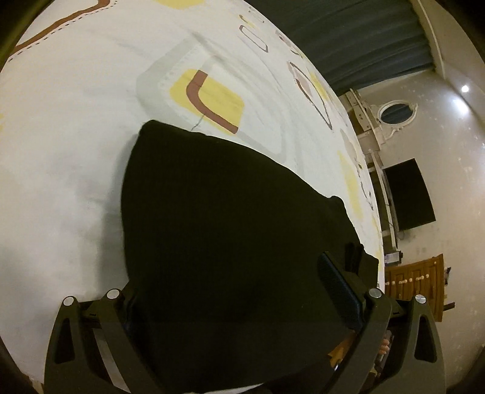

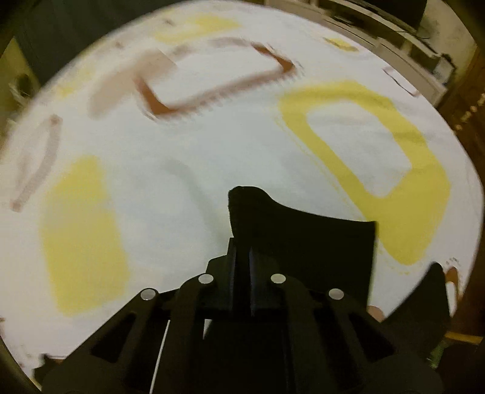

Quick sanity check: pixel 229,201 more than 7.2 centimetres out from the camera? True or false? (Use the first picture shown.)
True
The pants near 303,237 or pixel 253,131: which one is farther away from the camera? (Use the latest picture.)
Pixel 253,131
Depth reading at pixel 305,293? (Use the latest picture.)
6.7 centimetres
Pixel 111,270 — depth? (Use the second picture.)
14.1 centimetres
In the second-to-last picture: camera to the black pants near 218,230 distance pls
12.0 centimetres
